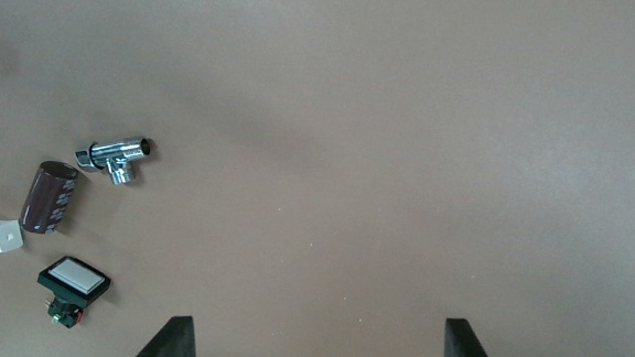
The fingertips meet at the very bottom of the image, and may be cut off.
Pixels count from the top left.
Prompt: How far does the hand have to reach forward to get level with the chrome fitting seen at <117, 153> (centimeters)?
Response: In the pointing direction, the distance still to close between the jaws and the chrome fitting seen at <117, 153> is 20.3 centimeters.

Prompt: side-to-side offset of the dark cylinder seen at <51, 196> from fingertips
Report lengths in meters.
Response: Relative to the jaws, the side-to-side position of the dark cylinder seen at <51, 196> is 0.247 meters to the left.

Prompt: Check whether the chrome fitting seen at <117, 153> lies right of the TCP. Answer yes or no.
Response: no

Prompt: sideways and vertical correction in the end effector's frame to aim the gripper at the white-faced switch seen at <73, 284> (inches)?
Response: To center the white-faced switch seen at <73, 284> on the tool axis, the gripper moves 9.3 inches to the left and 2.0 inches down.

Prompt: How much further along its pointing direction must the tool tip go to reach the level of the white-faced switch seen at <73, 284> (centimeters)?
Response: The axial distance from the jaws to the white-faced switch seen at <73, 284> is 21.3 centimeters.

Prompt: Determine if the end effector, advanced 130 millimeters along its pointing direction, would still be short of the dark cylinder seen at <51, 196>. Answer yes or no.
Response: yes

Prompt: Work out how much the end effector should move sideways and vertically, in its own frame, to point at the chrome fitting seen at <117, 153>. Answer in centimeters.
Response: Aligning the claw with the chrome fitting seen at <117, 153> in the tool frame takes 18.4 centimeters to the left and 6.8 centimeters up.

